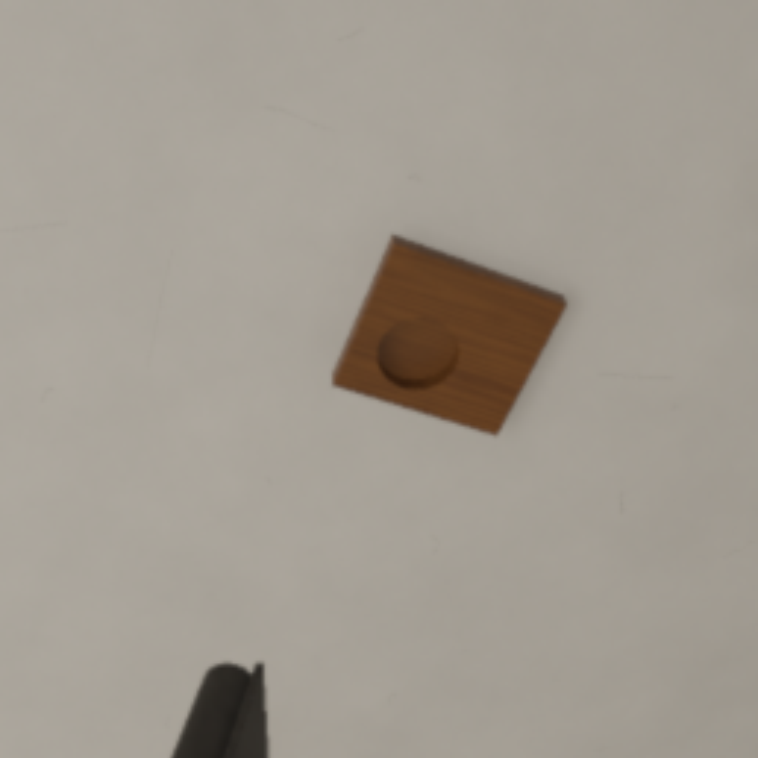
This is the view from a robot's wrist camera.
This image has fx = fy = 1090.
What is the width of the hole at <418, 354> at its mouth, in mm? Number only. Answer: 30
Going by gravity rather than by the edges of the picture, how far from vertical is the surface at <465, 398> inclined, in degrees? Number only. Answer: 90
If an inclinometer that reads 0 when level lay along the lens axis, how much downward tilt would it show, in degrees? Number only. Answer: 59
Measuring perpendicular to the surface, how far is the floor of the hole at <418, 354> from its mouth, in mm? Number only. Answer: 7
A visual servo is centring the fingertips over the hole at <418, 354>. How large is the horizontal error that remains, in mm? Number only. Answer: 79
